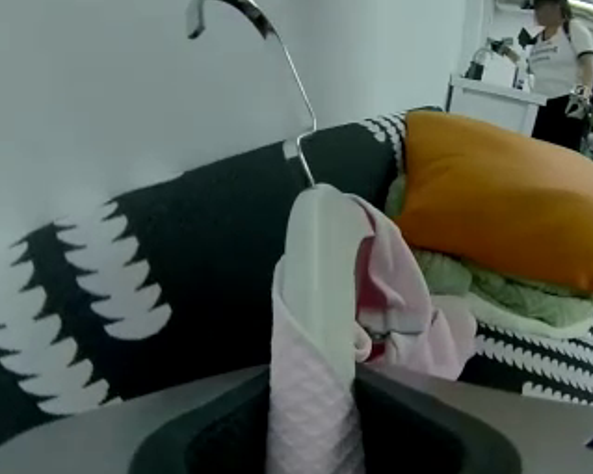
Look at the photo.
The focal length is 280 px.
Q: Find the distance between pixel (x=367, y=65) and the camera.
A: 51.8 centimeters.
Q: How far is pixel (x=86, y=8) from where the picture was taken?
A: 15.0 centimeters.
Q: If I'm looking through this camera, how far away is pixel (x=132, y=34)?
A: 18.7 centimeters.
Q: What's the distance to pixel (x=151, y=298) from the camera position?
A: 19.0 centimeters.
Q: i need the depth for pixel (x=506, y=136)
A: 41.3 centimeters.
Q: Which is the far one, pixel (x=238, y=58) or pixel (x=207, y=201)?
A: Pixel (x=238, y=58).
